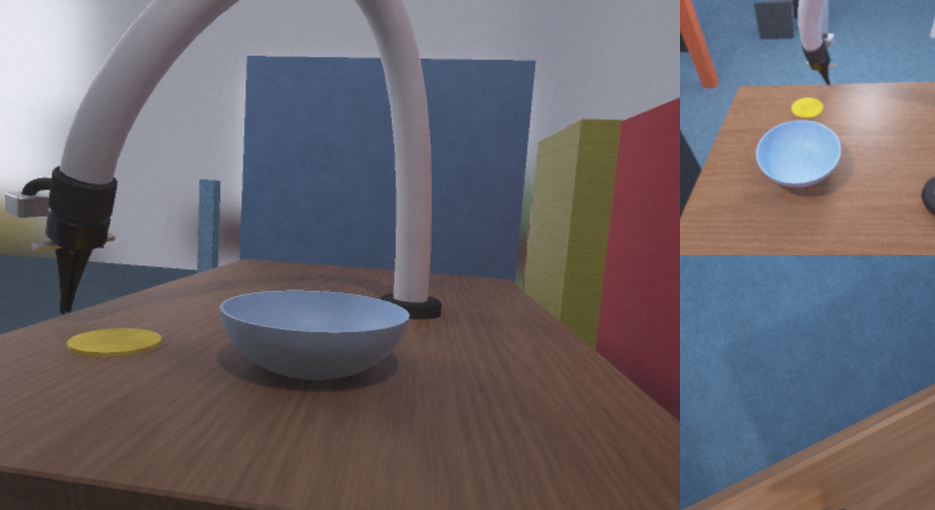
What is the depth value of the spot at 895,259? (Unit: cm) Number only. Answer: 83.9
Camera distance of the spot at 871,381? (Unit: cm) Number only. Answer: 79.8
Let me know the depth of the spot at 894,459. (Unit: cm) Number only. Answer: 12.1
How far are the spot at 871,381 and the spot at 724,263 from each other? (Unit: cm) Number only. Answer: 52.2
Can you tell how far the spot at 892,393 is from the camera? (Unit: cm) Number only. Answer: 80.1
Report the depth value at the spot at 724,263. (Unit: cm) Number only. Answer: 78.0
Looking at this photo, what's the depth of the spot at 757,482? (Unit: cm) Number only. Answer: 12.0
